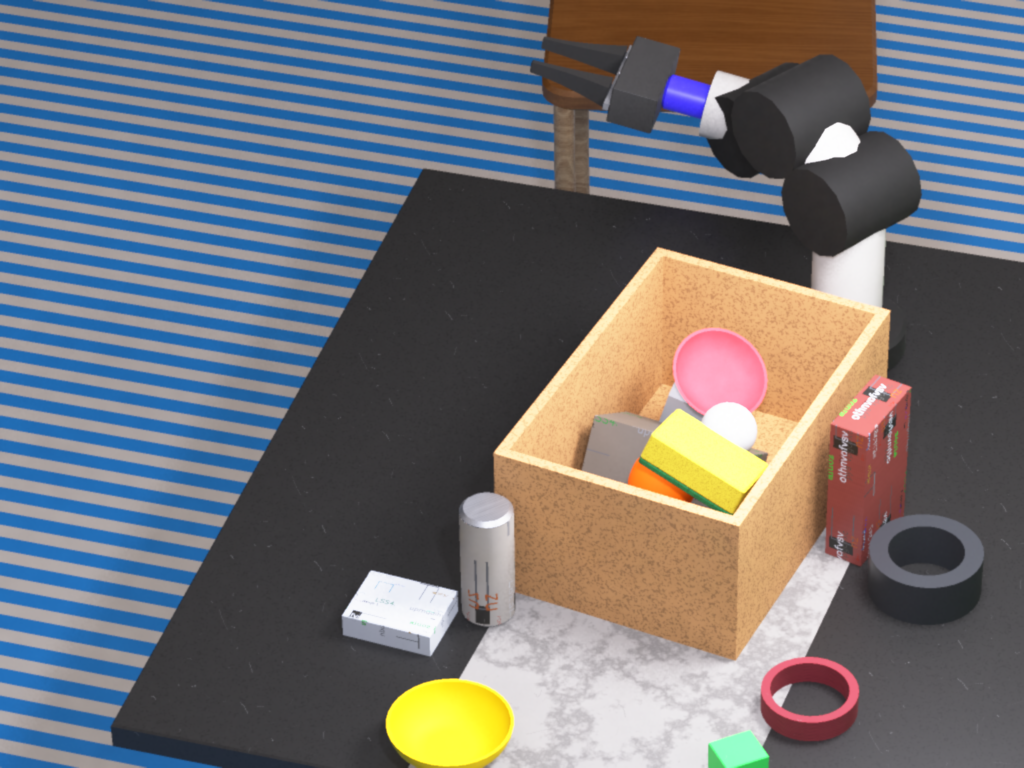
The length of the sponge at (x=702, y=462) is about 11 cm.
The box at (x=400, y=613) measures 10 cm across.
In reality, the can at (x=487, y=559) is 5 cm wide.
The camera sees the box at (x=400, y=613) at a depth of 378 cm.
